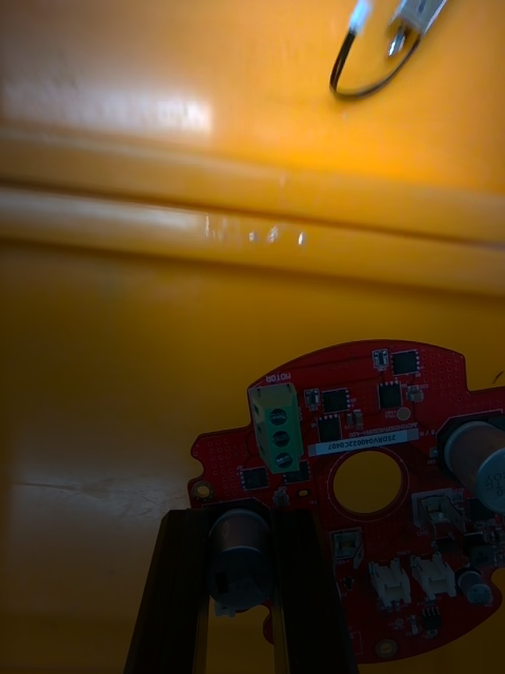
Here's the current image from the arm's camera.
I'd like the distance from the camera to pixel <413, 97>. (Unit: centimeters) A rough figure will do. around 18 centimeters
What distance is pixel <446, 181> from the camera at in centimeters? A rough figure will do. around 19 centimeters
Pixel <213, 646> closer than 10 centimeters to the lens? no
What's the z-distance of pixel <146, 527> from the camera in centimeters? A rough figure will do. around 23 centimeters
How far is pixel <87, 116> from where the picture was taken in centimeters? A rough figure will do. around 18 centimeters
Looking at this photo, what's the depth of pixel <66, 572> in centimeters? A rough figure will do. around 24 centimeters
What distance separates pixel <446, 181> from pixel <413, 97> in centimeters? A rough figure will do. around 4 centimeters
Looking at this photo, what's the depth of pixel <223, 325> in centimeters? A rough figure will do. around 20 centimeters
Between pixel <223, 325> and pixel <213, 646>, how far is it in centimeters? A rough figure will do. around 21 centimeters
